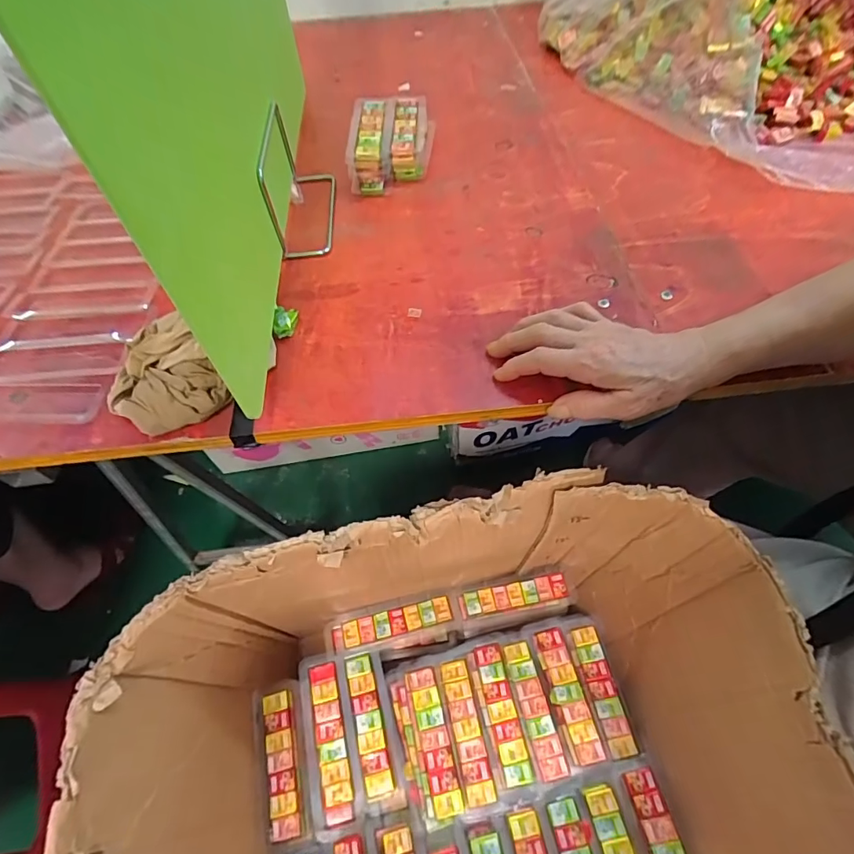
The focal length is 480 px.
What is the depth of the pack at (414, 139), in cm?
55.0
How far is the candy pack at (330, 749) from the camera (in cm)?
47.3
